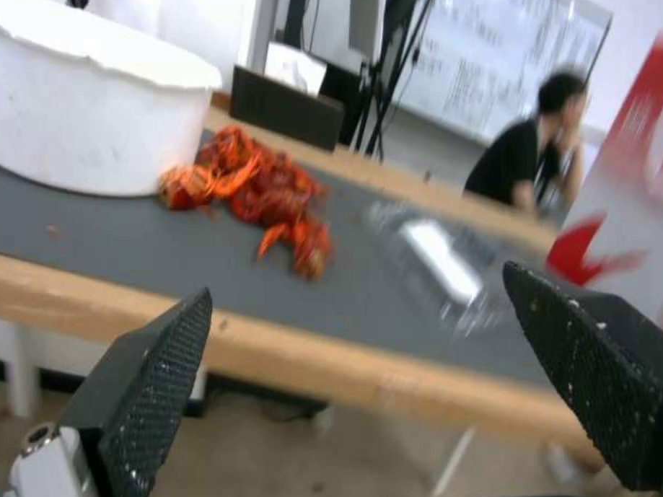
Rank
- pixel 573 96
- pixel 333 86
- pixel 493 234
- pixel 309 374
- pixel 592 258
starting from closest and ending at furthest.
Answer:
pixel 309 374, pixel 592 258, pixel 493 234, pixel 573 96, pixel 333 86

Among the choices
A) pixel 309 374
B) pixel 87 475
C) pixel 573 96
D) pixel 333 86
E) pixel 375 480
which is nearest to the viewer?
pixel 87 475

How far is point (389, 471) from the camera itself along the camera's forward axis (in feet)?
3.900

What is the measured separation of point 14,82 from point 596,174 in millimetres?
711

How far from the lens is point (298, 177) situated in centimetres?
46.8

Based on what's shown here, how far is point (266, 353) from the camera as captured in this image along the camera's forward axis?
0.229 meters

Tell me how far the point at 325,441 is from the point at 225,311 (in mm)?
1060

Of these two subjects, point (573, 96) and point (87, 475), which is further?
point (573, 96)

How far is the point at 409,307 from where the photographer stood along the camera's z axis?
1.093 ft

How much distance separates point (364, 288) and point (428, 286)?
0.289 feet

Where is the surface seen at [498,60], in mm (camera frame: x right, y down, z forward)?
(1258, -1066, 2671)

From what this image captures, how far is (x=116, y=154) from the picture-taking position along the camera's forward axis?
288 millimetres

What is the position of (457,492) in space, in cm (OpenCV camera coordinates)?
(43.5, 63.5, 120.8)

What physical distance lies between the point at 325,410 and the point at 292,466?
202 millimetres

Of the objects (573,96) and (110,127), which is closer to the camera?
(110,127)

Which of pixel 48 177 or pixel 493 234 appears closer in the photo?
pixel 48 177

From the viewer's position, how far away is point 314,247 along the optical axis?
1.016 feet

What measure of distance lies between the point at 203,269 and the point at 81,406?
208 mm

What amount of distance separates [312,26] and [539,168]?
5.506 ft

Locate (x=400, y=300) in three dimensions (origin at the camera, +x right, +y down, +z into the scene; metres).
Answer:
(0.066, 0.037, 0.337)

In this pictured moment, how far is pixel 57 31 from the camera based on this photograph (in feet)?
1.236

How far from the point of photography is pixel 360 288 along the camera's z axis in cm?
32.9

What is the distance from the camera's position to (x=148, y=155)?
30.5cm
